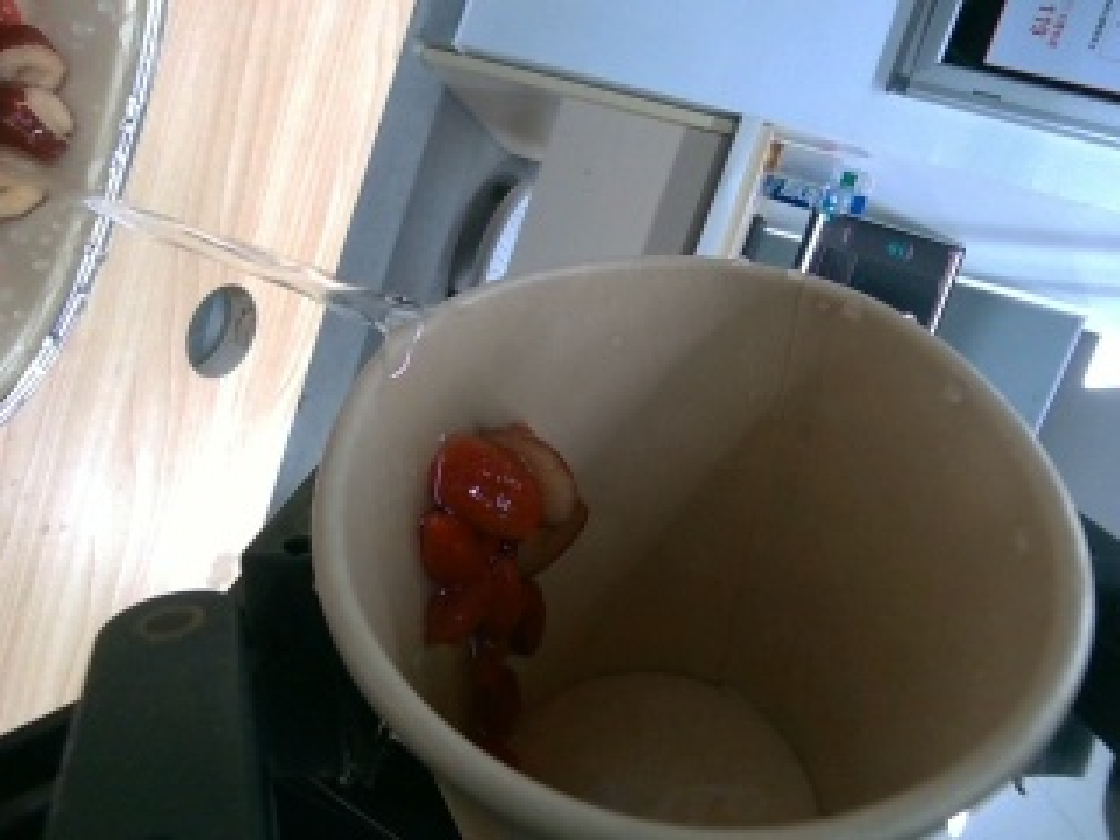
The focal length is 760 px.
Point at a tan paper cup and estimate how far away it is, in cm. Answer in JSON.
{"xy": [803, 673], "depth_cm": 12.6}
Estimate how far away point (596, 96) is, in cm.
149.5
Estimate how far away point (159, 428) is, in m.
0.369
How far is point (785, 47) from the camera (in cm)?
138.9
